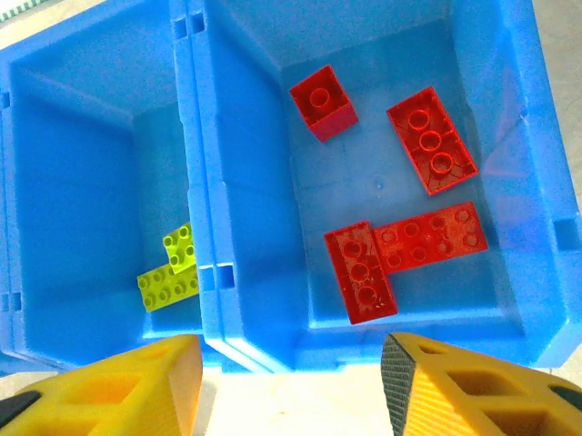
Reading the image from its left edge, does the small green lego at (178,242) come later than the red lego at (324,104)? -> No.
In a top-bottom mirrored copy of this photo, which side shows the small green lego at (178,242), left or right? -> Left.
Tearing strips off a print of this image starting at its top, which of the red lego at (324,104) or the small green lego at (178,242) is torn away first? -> The red lego.
